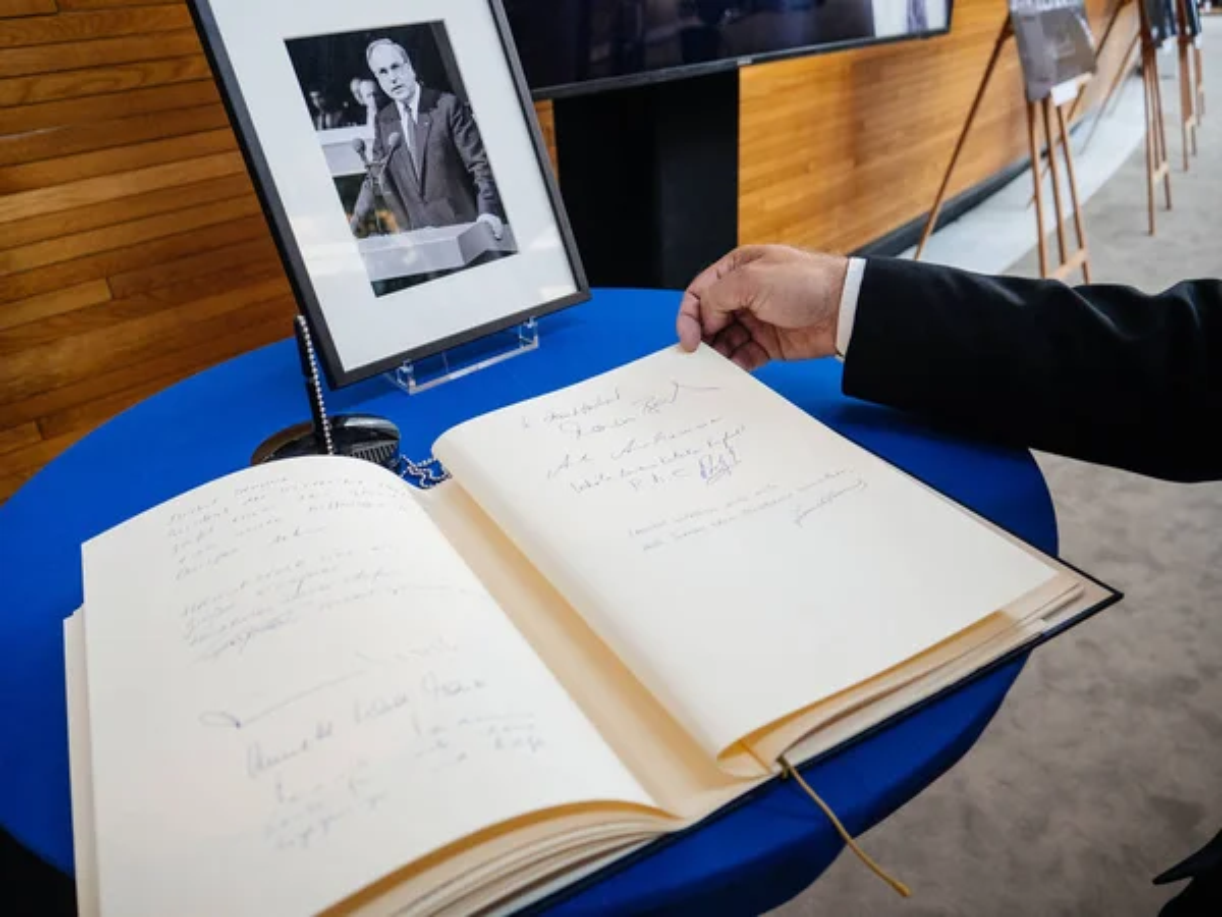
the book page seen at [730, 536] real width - 21.2 cm.
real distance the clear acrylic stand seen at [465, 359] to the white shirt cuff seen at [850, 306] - 37.7 cm.
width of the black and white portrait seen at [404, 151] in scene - 13.9 cm.
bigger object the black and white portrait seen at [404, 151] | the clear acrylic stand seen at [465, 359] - The black and white portrait.
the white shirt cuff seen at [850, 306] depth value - 92.0 cm.
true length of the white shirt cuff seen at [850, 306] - 8.0 cm.
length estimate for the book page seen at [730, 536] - 36.1 cm.
